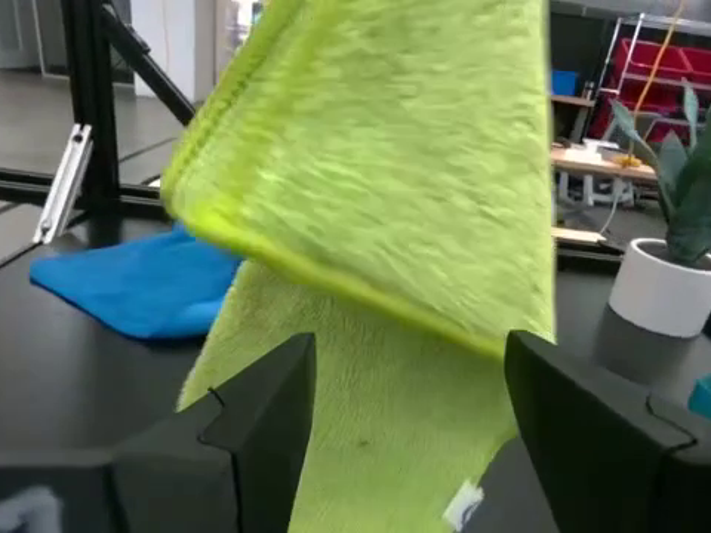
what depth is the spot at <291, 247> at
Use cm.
11.2 centimeters.
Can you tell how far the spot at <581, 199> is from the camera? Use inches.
134.5 inches.
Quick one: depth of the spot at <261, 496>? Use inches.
2.7 inches.
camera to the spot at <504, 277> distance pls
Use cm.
11.9 centimeters.
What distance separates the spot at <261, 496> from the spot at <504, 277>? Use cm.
7.8 centimeters.
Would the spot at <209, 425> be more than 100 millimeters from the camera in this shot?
No.
